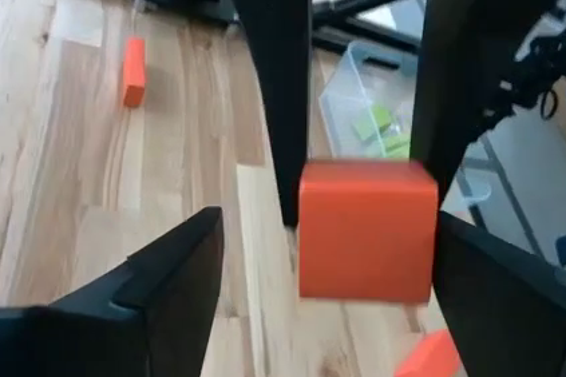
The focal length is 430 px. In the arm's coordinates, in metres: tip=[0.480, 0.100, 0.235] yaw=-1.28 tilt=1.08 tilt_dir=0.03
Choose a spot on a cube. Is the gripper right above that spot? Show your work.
Cube: at (368, 226)
Going straight down, the gripper lands at: (337, 231)
Offset right in the picture ≈ 0.001 m
Offset up in the picture ≈ -0.004 m
Picture right, in the arm's axes = (cos(yaw), sin(yaw)) = (cos(-1.28), sin(-1.28)) = (0.287, -0.958)
Picture up, in the arm's axes = (-sin(yaw), cos(yaw)) = (0.958, 0.287)
Move = offset right × picture right + offset up × picture up = 0.001 × (0.287, -0.958) + (-0.004) × (0.958, 0.287) = (-0.004, -0.002) m
Goal = tip + move = (0.480, 0.100) + (-0.004, -0.002) = (0.476, 0.098) m
Length of the move = √((-0.004)² + (-0.002)²) = 0.004 m
Lined up (within 0.02 m)? 0.004 < 0.02, so yes
